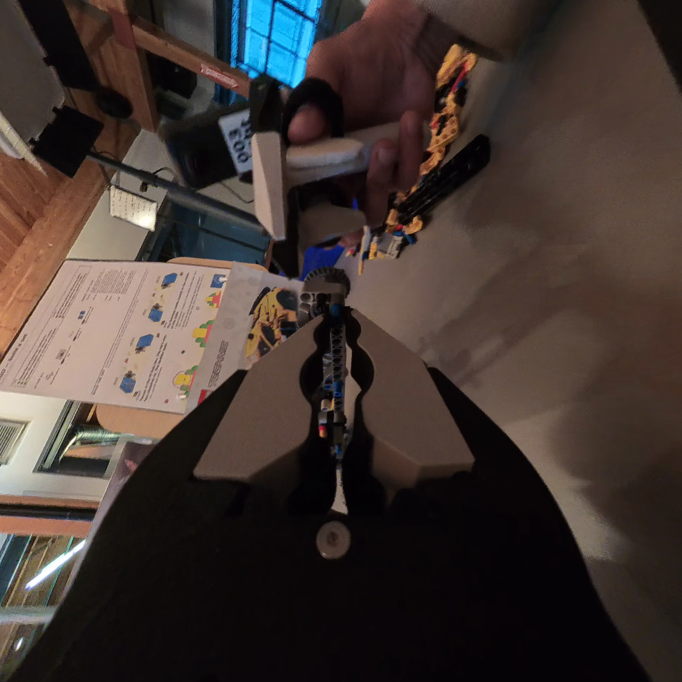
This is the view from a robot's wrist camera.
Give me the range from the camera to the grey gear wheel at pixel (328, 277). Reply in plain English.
The camera is 152 mm from the grey gear wheel at pixel (328, 277).
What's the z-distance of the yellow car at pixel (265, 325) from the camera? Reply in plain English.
Roughly 485 mm.
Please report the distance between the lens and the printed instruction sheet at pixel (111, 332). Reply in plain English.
Depth: 521 mm.
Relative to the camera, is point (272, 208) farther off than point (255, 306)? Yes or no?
no
